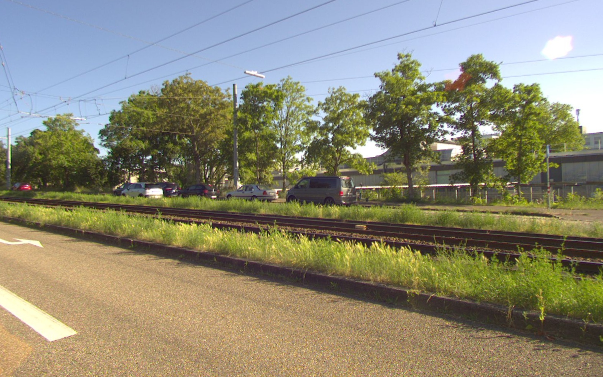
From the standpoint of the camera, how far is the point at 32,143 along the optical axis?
194ft

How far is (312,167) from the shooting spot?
135 ft

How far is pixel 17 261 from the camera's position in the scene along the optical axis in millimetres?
7036

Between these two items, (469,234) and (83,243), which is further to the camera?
(469,234)

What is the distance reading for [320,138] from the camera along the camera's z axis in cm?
4165

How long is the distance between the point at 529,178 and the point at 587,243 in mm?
18168

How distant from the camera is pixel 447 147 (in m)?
62.2

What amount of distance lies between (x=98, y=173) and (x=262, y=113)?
124ft

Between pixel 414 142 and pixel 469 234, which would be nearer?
pixel 469 234

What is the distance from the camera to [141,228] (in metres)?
9.57

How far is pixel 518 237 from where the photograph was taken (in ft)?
33.3

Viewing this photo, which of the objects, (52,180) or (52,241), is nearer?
(52,241)

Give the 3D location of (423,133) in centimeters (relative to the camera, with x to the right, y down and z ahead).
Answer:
(800, -356, 2579)

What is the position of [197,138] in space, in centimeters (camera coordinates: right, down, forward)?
(-1126, -523, 4066)

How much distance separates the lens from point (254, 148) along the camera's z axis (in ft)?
132

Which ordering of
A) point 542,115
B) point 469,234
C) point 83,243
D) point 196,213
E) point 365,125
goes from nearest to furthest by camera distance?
point 83,243 < point 469,234 < point 196,213 < point 542,115 < point 365,125

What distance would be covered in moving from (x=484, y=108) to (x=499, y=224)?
1796cm

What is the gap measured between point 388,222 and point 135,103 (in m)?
43.1

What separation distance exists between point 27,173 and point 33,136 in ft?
25.8

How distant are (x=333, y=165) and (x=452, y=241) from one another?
2754 centimetres

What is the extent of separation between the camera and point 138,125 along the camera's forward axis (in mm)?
49876

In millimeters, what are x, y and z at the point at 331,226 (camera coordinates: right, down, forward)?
(1034, 1281, 13434)

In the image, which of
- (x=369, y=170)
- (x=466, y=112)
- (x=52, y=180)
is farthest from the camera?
(x=52, y=180)
